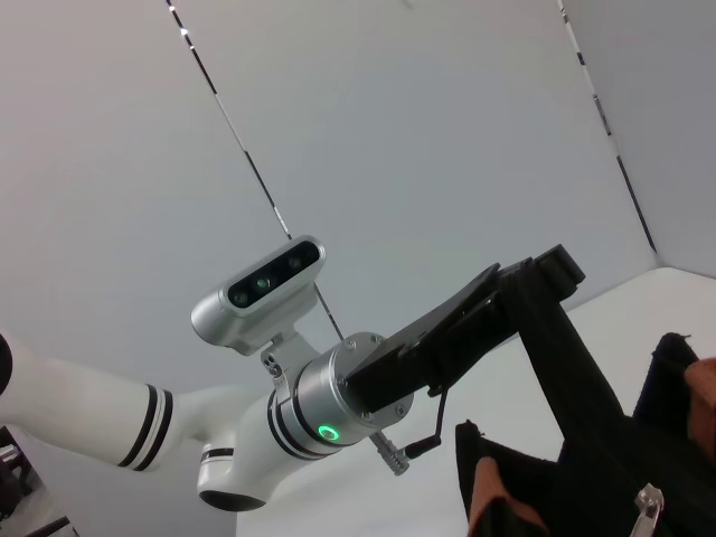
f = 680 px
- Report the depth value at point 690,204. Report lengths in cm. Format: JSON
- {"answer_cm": 74.2}
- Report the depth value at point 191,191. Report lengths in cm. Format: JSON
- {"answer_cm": 78.1}
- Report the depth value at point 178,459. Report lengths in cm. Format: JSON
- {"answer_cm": 83.2}
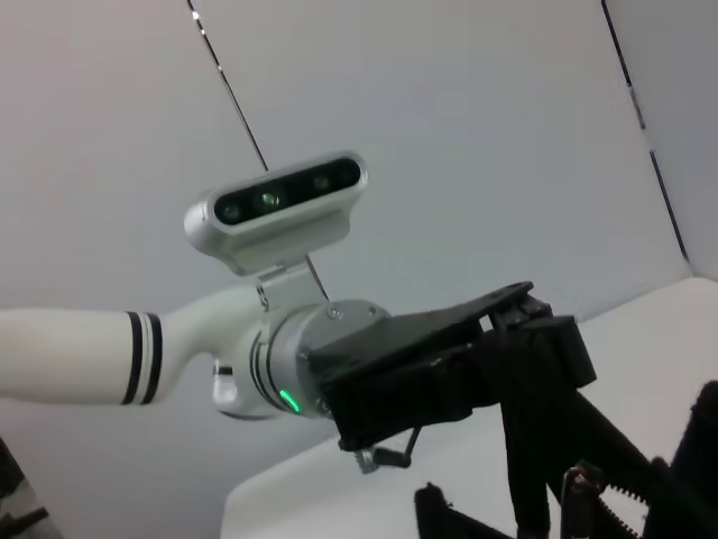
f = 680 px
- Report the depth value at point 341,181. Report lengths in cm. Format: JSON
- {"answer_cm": 33.9}
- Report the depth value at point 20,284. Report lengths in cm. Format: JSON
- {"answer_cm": 73.3}
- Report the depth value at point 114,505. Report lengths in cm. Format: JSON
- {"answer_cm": 79.5}
